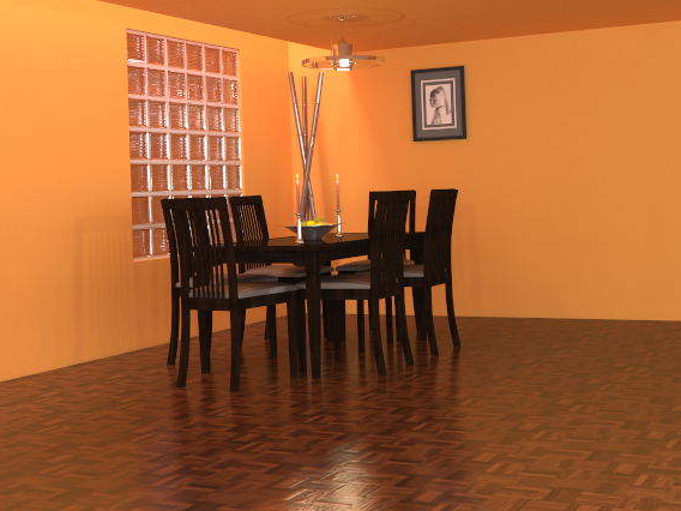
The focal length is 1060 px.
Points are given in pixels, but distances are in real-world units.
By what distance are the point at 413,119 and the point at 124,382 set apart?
276cm

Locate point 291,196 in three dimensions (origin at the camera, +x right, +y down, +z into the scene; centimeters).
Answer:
(-33, -40, 717)

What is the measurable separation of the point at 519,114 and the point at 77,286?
2788 mm

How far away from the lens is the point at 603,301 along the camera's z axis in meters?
6.23

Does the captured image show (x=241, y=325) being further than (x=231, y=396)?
Yes

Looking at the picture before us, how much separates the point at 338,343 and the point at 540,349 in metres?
0.99

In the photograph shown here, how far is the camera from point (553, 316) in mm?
6386

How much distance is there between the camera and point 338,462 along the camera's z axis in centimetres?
322

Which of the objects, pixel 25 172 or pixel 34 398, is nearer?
pixel 34 398

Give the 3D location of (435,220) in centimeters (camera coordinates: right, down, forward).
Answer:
(47, -17, 523)

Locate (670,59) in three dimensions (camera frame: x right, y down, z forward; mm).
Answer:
(1891, -1119, 5938)

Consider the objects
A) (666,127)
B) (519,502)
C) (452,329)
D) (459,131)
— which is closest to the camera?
(519,502)

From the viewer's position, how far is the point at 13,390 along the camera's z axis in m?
4.70

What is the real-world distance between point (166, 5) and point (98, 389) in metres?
1.80

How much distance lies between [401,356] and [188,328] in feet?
3.61

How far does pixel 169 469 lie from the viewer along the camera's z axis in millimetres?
3233

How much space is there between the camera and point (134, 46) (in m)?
5.76

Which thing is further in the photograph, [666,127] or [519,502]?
[666,127]

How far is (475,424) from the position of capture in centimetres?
365

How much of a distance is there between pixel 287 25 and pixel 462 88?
1.34m

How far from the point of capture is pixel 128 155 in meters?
5.70

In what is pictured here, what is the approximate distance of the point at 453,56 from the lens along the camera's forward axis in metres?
6.57

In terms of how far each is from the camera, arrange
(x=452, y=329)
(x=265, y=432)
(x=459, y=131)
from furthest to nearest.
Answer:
(x=459, y=131) → (x=452, y=329) → (x=265, y=432)
